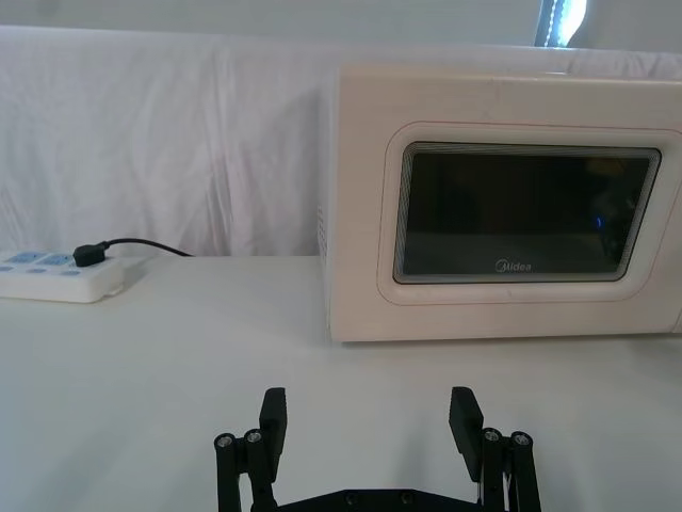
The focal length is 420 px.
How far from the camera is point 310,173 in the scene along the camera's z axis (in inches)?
26.30

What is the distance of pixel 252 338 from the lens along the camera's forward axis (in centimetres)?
42.7

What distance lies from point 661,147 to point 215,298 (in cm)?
47.2

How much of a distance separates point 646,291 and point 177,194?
2.043ft

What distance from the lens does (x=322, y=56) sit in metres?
0.608

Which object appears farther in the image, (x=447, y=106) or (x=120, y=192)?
(x=120, y=192)

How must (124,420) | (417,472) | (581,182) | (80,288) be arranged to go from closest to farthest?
1. (417,472)
2. (124,420)
3. (581,182)
4. (80,288)

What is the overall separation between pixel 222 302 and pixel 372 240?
8.96 inches

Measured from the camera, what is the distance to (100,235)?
2.189ft

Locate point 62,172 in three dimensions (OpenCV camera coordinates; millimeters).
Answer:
(-423, -123, 626)

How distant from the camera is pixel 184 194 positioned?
0.659m

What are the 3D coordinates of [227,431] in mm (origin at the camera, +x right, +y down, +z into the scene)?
(-86, 130, 309)

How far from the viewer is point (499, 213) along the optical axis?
368mm

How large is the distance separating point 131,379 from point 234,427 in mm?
115

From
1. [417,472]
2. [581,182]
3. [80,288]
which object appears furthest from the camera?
[80,288]

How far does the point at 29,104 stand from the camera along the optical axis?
1.933ft

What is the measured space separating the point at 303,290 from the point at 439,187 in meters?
0.245

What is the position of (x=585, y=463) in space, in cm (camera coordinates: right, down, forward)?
(16.6, 14.4, 28.9)

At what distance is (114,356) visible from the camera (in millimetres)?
393

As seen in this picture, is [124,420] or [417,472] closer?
[417,472]

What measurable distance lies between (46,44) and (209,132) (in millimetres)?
234

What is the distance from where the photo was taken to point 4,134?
60.0cm

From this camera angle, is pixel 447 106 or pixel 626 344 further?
pixel 626 344
